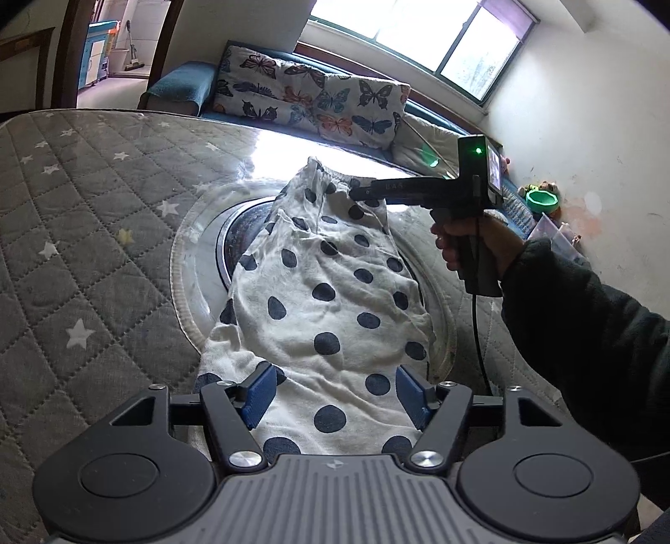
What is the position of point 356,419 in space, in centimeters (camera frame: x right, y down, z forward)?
(1.2, 8.0, 18.9)

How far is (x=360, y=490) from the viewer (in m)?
0.051

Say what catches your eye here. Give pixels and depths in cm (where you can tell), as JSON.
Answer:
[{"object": "bright window", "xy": [439, 32]}, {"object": "grey quilted mattress", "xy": [84, 201], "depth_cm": 22.3}]

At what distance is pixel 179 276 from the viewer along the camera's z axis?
0.742 feet

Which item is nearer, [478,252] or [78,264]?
[78,264]

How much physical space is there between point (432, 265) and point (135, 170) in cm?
39.7

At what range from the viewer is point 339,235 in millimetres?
333

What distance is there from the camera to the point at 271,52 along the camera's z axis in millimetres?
1361

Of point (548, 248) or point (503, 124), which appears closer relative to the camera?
point (548, 248)

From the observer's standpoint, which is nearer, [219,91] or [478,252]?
[478,252]

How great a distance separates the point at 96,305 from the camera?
0.174m

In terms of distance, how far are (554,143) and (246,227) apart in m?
2.710

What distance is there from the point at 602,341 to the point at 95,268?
0.450 meters

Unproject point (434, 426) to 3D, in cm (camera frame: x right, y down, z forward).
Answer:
(2.6, 3.5, 7.4)

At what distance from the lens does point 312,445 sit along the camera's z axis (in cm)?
16.5

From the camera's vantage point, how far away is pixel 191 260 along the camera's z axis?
0.796 feet

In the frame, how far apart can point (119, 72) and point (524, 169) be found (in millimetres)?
4313

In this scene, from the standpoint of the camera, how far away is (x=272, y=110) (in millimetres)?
1376
